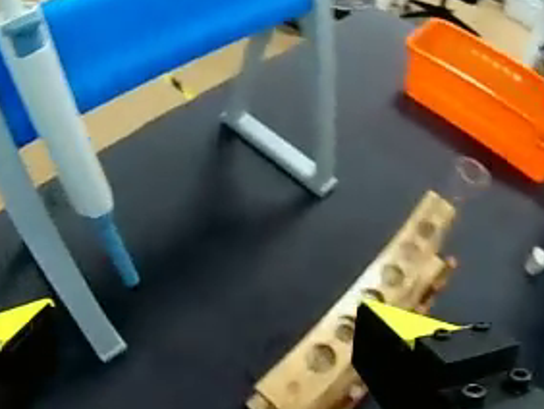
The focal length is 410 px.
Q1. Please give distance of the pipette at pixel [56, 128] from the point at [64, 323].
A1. 231 mm

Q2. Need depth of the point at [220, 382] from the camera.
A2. 326 mm

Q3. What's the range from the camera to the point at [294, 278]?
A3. 396 mm

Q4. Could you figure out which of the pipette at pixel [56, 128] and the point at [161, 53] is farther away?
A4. the point at [161, 53]

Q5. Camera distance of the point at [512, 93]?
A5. 591 mm

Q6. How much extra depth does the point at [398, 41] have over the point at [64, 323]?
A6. 381 mm

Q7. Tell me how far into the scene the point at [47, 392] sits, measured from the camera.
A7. 289 mm

